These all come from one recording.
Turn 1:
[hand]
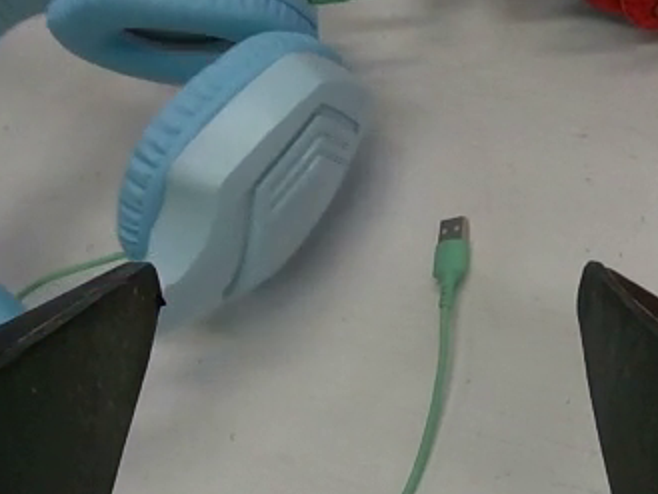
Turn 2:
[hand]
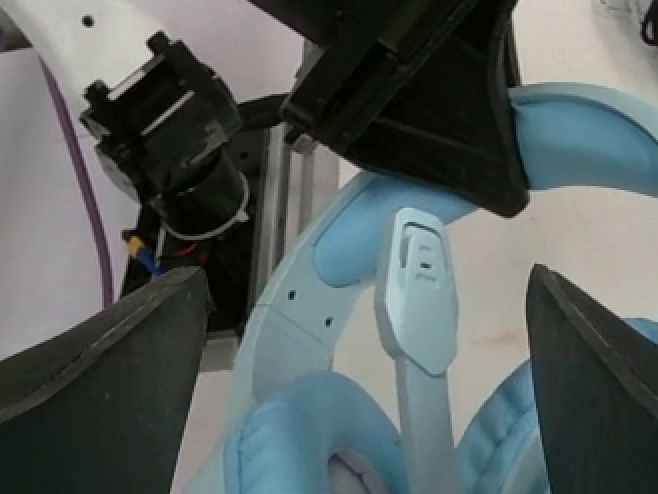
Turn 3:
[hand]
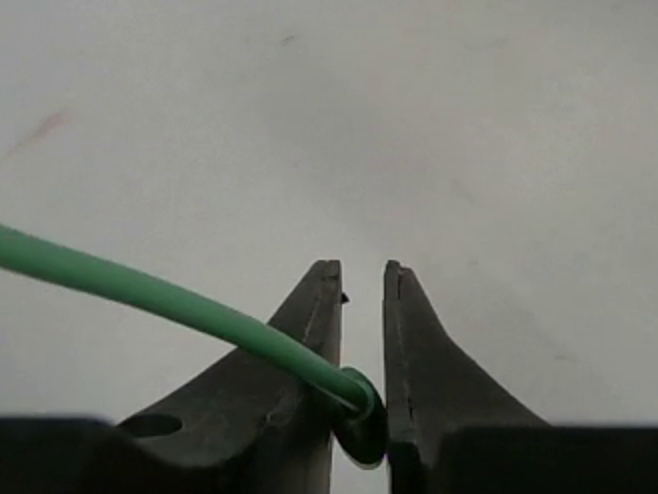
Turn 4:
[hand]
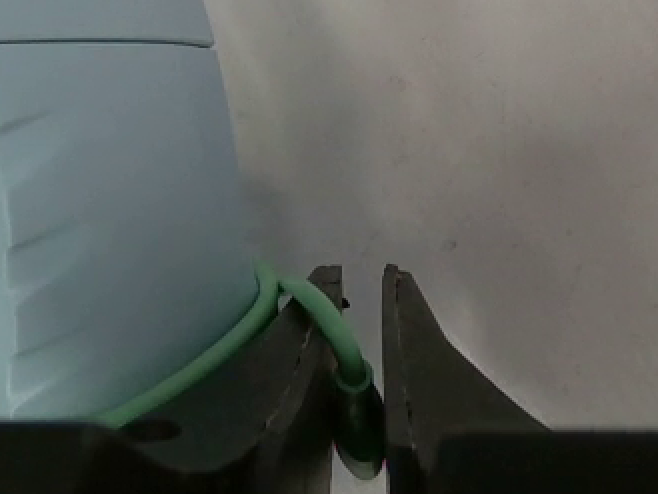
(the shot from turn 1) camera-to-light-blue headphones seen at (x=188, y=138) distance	11 in.
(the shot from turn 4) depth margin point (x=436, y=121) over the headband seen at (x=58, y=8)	3 in.
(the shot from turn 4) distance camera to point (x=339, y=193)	8 in.
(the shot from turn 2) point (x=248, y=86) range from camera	26 in.
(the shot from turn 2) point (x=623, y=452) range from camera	4 in.
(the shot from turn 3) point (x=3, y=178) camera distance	13 in.
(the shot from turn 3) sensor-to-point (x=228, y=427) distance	3 in.
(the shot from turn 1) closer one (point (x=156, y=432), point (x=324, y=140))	Point (x=324, y=140).
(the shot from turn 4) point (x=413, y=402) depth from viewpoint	3 in.
